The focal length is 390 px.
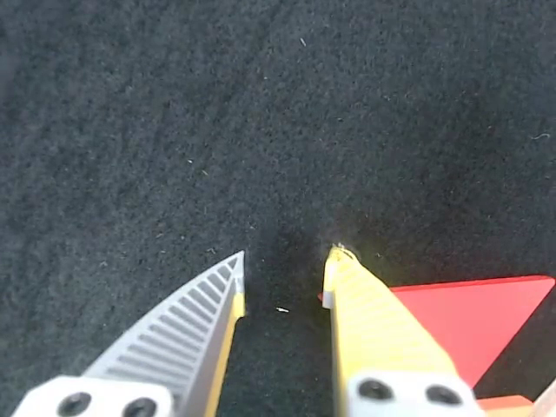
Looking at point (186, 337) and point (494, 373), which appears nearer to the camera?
point (186, 337)

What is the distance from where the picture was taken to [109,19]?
0.450 ft

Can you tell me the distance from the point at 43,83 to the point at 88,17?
28 mm

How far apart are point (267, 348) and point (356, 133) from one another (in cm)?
8.8

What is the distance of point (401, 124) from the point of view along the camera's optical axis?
150mm

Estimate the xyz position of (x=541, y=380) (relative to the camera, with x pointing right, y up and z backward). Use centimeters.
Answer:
(10.9, -7.1, -16.1)

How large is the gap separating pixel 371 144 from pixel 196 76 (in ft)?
0.227

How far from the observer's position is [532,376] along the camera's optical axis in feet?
0.528

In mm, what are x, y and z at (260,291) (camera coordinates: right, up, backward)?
(-6, -31, -146)

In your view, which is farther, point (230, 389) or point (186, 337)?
point (230, 389)

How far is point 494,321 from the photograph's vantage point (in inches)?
6.21

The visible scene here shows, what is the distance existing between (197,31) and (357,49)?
5.9 cm

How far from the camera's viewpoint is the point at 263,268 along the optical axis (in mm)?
146

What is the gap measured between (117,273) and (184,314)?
1.93 inches

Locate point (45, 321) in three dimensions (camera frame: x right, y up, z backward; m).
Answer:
(-0.081, -0.039, -0.138)

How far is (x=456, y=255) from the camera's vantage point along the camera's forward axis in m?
0.154

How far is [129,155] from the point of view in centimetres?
14.0

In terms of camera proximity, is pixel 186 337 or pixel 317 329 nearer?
pixel 186 337

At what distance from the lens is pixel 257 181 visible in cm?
14.5

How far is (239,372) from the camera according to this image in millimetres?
146

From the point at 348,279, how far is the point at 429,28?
0.334ft
